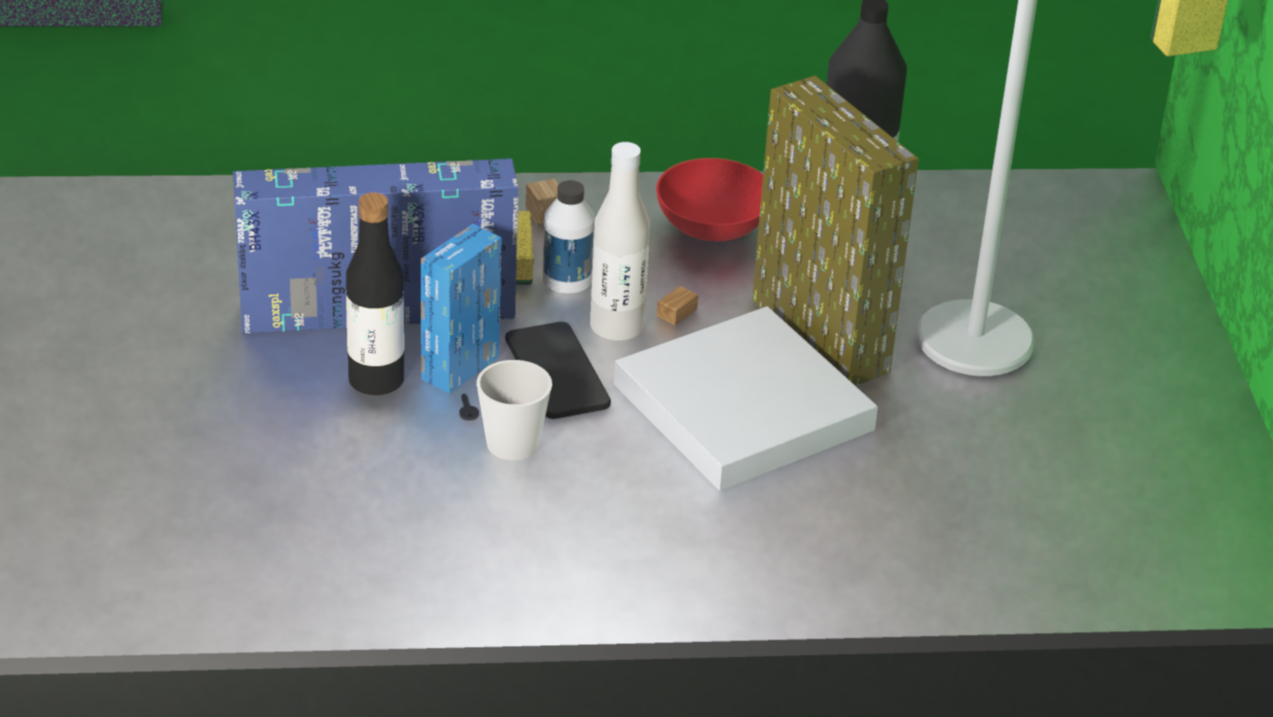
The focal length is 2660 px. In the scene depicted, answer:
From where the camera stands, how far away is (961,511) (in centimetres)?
273.7

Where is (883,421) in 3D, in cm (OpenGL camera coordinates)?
(26.4, -6.8, -284.9)

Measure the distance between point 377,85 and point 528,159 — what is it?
0.35 meters

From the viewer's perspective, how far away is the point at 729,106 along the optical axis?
4680 mm

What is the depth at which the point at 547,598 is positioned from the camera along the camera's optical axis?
260.6 centimetres

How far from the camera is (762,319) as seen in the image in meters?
2.93

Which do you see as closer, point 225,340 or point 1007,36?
point 225,340

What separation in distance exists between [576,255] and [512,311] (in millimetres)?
97

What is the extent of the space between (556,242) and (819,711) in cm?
81.3

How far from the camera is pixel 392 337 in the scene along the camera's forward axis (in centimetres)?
280.6

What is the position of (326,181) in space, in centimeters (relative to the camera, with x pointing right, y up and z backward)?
(-33.1, 18.9, -284.6)

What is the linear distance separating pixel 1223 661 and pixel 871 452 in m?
0.57

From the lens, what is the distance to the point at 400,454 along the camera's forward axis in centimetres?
276.8

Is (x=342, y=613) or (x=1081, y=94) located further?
(x=1081, y=94)

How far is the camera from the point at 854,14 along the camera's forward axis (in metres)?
4.96

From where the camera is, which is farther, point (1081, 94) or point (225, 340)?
point (1081, 94)

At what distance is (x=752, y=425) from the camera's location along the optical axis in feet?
9.12
